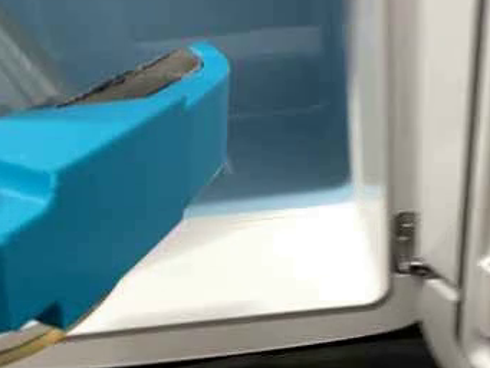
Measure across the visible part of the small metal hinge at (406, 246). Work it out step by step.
True size ~ 2.8 cm
Edges: (395, 215), (417, 276)
Size in pixels = sqrt((417 - 395)**2 + (276 - 215)**2) = 65 px
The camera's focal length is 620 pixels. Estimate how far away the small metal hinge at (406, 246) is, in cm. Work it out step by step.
Distance = focal length * true size / size in pixels = 620 * 2.8 / 65 = 26.7 cm
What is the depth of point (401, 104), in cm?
24.3
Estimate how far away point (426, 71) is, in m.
0.23
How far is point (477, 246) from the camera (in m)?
0.23
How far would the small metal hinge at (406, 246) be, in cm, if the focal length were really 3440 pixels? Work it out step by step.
Distance = focal length * true size / size in pixels = 3440 * 2.8 / 65 = 148.2 cm
